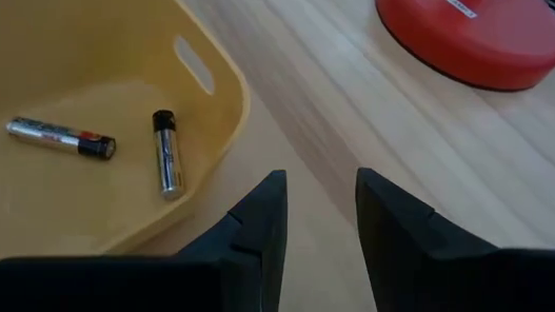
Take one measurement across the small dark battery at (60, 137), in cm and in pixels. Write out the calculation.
True size ≈ 4.6 cm
Opposite edges: (6, 124), (115, 150)
Size in pixels = sqrt((115 - 6)^2 + (150 - 124)^2) = 112 px
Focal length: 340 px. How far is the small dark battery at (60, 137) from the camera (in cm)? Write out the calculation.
Distance from the camera = focal length * true size / size in pixels = 340 * 4.6 / 112 = 14.0 cm
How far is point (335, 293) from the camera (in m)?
0.141
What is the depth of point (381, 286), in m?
0.080
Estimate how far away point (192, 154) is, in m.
0.160
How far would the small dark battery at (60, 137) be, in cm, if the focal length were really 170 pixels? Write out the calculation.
Distance from the camera = focal length * true size / size in pixels = 170 * 4.6 / 112 = 7.0 cm
